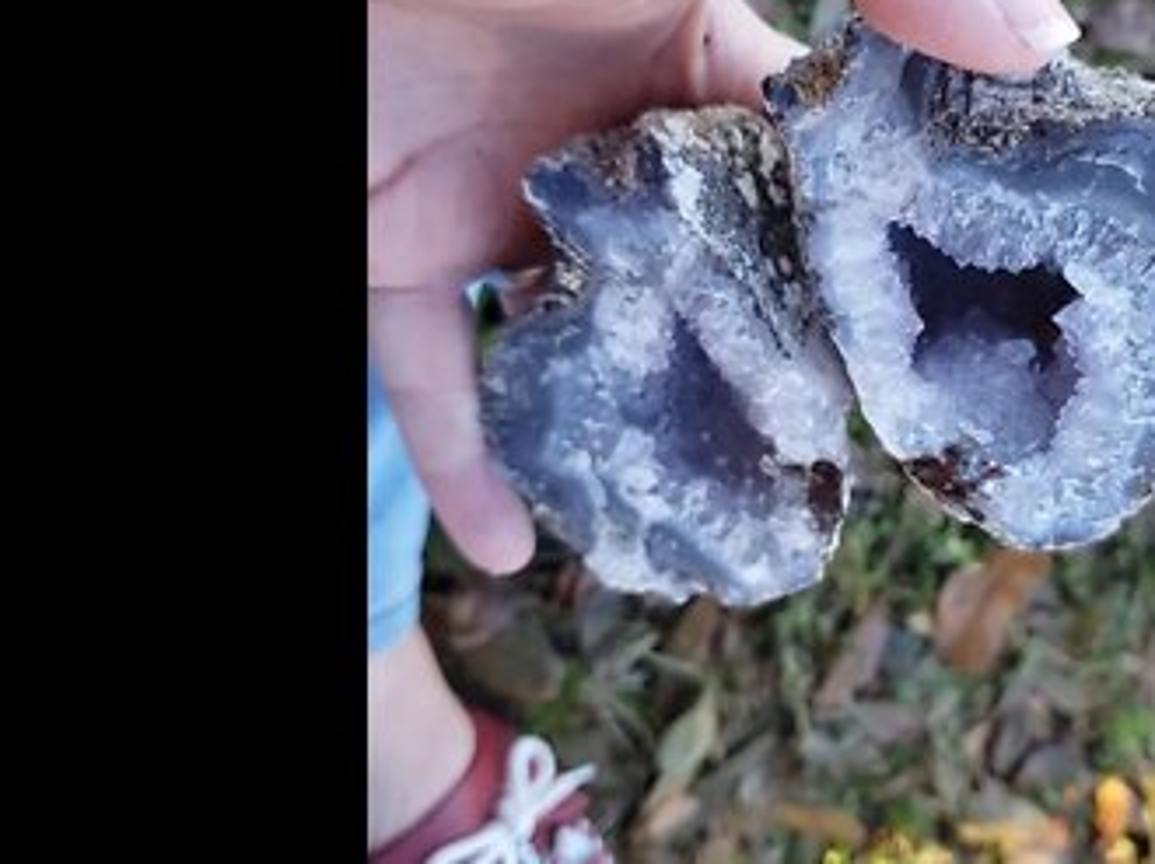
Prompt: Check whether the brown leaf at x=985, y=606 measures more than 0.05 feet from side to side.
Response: yes

